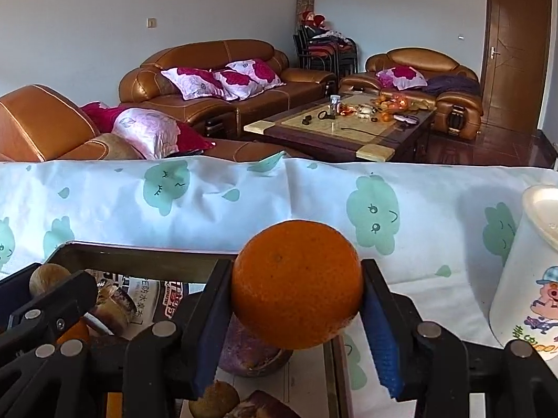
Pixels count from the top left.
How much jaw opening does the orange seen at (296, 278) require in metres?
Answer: about 0.042 m
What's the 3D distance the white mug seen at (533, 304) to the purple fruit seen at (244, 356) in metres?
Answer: about 0.166 m
